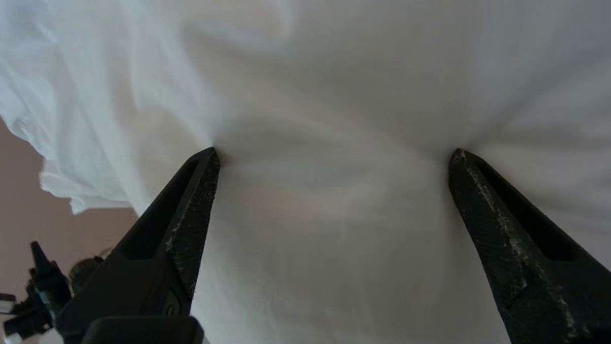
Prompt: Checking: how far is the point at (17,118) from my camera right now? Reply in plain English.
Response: The point at (17,118) appears at a camera distance of 23.4 in.

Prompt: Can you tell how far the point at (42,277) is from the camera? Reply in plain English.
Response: The point at (42,277) appears at a camera distance of 27.2 in.

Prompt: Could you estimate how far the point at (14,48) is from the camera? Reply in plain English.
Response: The camera is separated from the point at (14,48) by 13.0 in.

